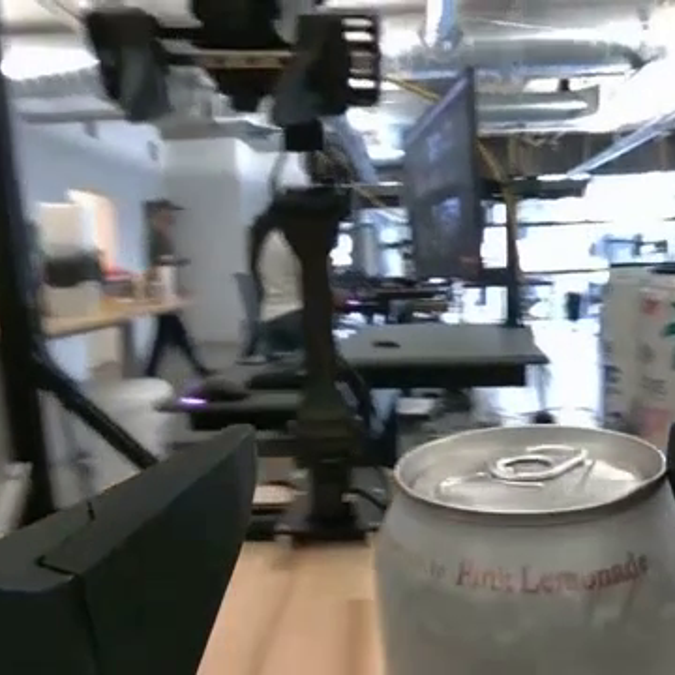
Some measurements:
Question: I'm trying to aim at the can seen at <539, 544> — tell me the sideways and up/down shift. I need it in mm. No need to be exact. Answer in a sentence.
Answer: To point right at the can seen at <539, 544>, I need to shift 12 millimetres right and 16 millimetres down.

